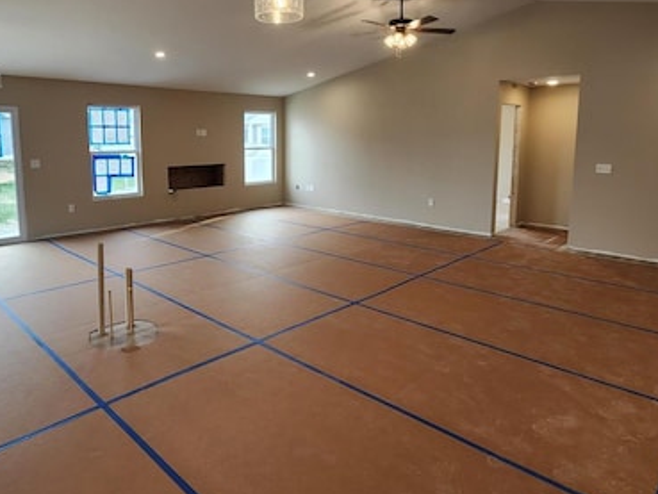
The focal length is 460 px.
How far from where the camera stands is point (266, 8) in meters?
2.29

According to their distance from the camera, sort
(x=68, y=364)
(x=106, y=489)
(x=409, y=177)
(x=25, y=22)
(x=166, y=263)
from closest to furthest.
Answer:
(x=106, y=489) < (x=68, y=364) < (x=25, y=22) < (x=166, y=263) < (x=409, y=177)

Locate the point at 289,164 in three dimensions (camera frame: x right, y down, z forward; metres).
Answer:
(-0.93, -1.91, 10.08)

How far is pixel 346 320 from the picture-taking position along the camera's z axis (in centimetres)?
409

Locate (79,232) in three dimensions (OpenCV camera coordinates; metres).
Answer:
(-4.13, -0.27, 7.19)

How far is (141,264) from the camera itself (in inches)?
218

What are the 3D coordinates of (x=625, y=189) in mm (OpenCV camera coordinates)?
(3683, -778, 6022)

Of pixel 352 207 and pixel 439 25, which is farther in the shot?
pixel 352 207

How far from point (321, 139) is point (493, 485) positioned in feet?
25.3

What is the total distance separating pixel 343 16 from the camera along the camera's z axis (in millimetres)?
5577

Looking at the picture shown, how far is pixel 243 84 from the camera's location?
8235 millimetres

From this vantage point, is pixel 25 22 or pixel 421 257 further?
pixel 421 257

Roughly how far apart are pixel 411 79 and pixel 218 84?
346 centimetres

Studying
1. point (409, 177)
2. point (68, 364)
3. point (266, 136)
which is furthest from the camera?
point (266, 136)

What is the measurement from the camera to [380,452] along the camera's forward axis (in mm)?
2503

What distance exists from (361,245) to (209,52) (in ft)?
11.6

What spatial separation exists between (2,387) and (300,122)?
7747 mm

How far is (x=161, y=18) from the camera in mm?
4753

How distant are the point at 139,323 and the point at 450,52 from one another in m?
6.03

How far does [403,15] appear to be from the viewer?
5771 millimetres

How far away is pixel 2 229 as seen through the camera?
6.54 m

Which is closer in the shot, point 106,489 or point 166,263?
point 106,489

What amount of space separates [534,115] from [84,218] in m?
7.80
